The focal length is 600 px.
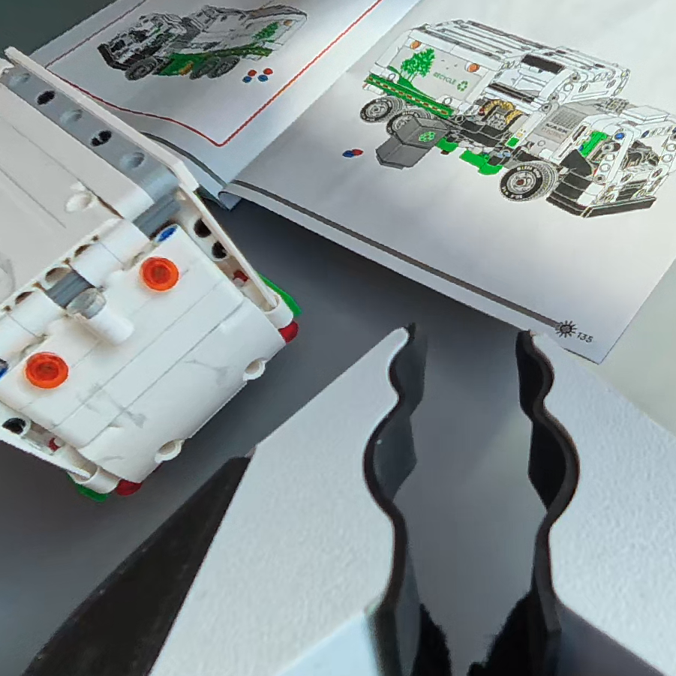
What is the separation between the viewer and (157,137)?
12.33 inches

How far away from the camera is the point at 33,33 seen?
0.449m

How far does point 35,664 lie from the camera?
0.072 meters

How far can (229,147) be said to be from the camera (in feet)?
0.977

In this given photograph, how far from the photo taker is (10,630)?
217 millimetres

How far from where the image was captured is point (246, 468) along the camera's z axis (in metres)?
0.097

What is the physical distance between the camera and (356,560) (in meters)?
0.076

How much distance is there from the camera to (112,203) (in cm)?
16.2

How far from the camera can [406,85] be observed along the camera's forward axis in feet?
0.939
